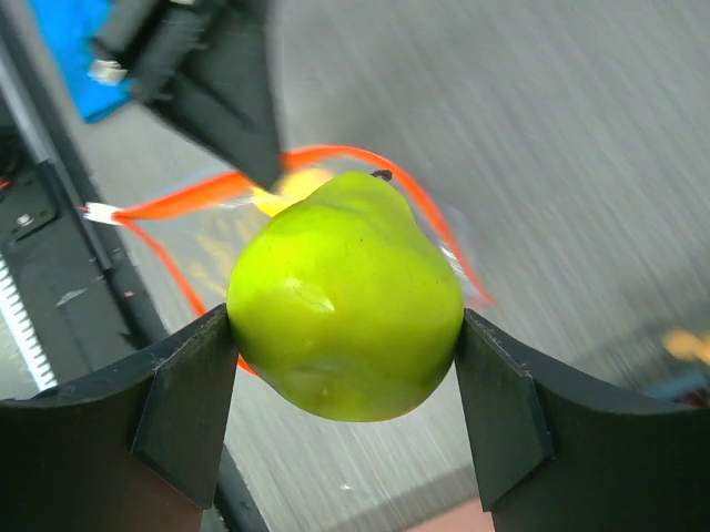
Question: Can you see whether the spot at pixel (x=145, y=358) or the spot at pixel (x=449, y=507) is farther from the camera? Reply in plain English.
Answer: From the camera's viewpoint, the farther of the spot at pixel (x=145, y=358) and the spot at pixel (x=449, y=507) is the spot at pixel (x=449, y=507).

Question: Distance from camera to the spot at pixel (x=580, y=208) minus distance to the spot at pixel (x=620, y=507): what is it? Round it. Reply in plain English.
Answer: Along the optical axis, the spot at pixel (x=580, y=208) lies beyond the spot at pixel (x=620, y=507) by 37 centimeters.

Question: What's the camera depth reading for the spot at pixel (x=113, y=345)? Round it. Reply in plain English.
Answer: The z-distance from the camera to the spot at pixel (x=113, y=345) is 48 centimeters.

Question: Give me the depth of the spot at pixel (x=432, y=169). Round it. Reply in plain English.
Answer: From where the picture was taken, the spot at pixel (x=432, y=169) is about 45 centimeters away.

